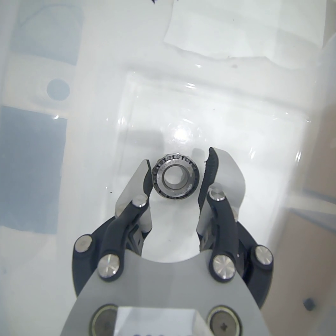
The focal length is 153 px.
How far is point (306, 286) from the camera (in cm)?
10.7
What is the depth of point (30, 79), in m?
0.122
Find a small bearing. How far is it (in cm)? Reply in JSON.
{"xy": [175, 181], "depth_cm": 13.0}
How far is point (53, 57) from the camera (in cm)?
12.1
